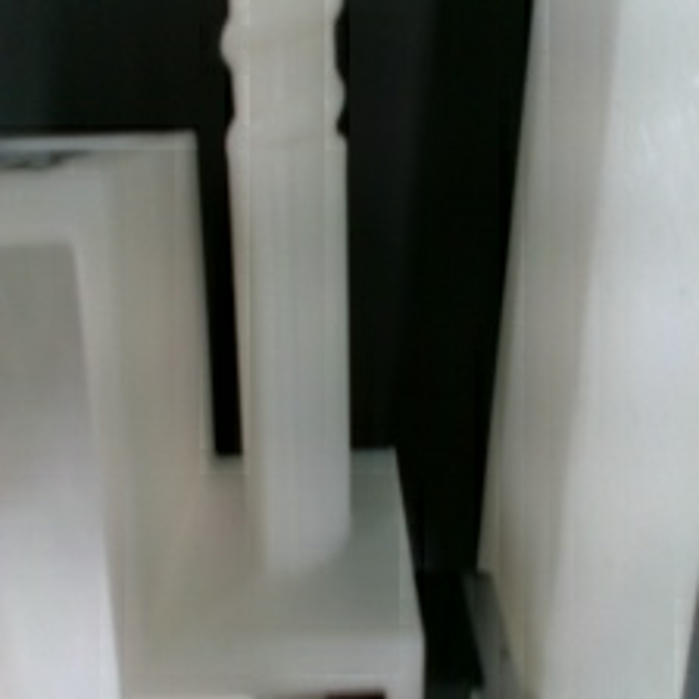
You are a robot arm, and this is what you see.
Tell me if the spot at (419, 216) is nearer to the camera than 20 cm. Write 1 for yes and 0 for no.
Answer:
1
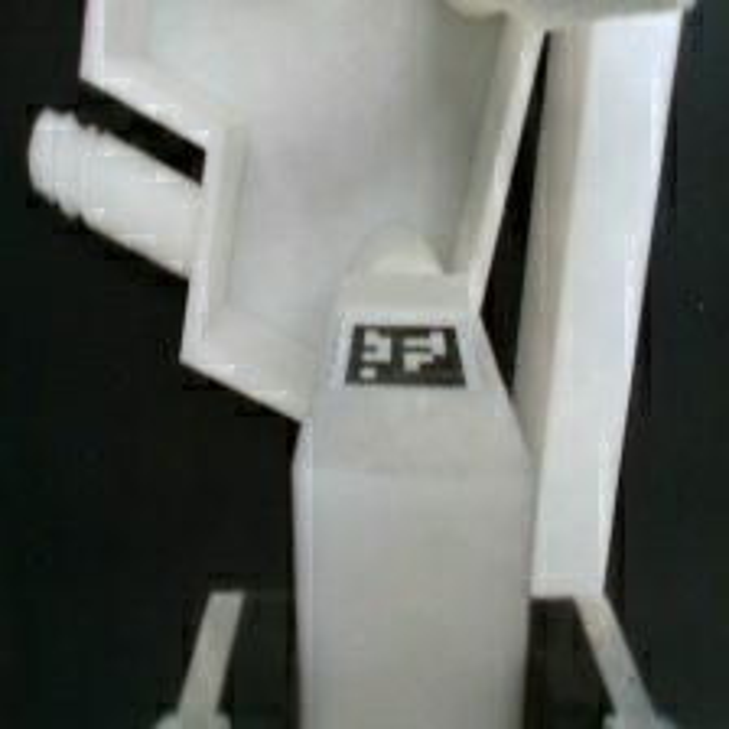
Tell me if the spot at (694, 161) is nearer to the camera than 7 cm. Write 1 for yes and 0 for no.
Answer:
0
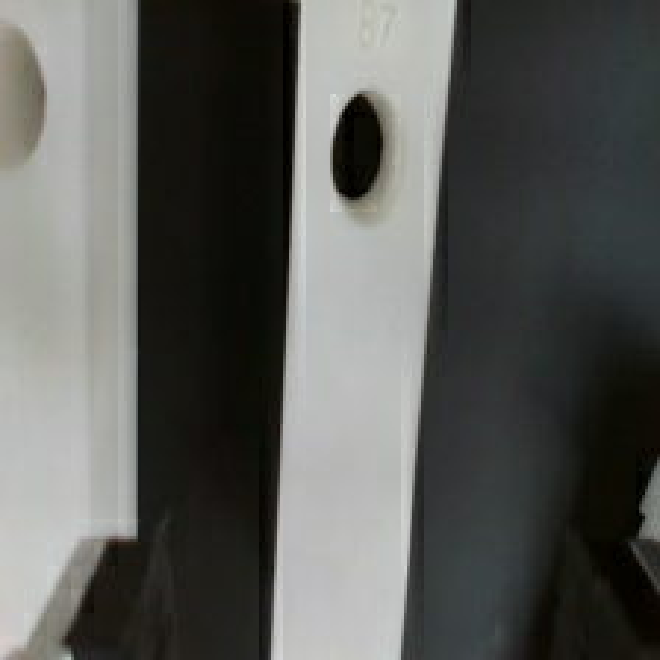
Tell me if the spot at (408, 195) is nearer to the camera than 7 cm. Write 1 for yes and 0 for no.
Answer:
0
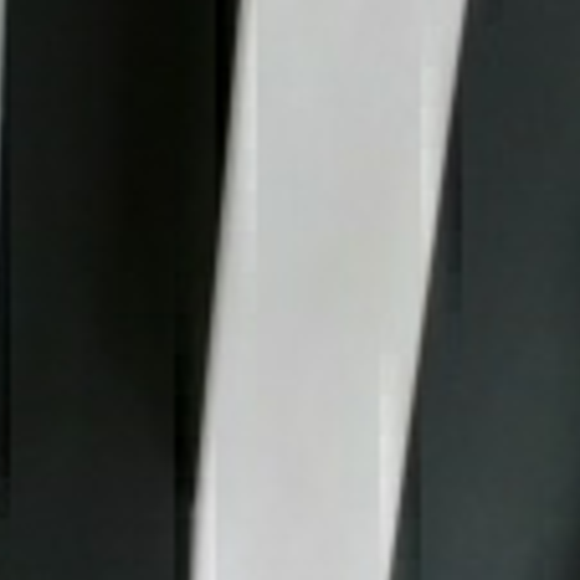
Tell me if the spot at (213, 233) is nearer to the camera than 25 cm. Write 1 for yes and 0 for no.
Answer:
1
